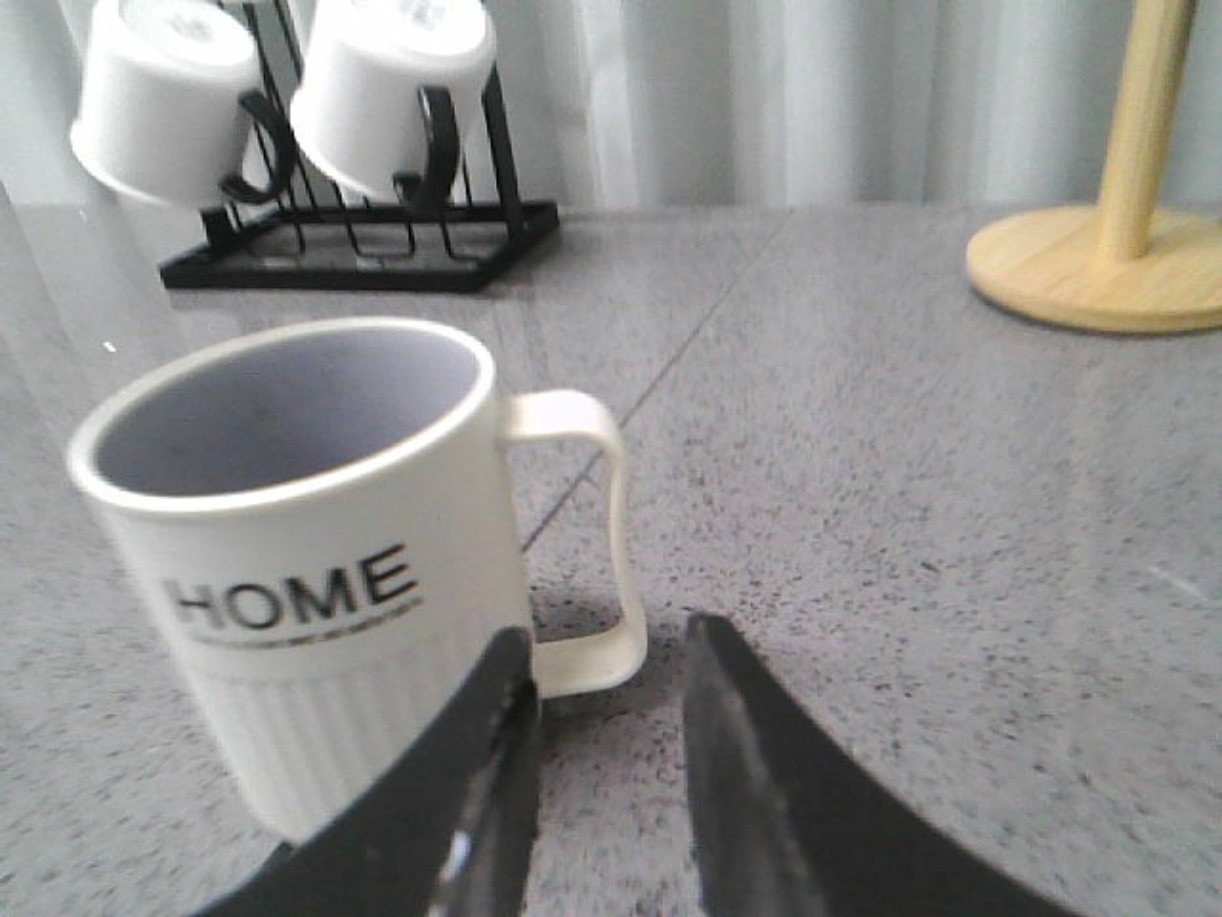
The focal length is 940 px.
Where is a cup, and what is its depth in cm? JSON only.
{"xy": [294, 486], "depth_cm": 15.5}
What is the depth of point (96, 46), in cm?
48.4
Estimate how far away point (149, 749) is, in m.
0.241
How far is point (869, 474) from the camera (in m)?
0.318
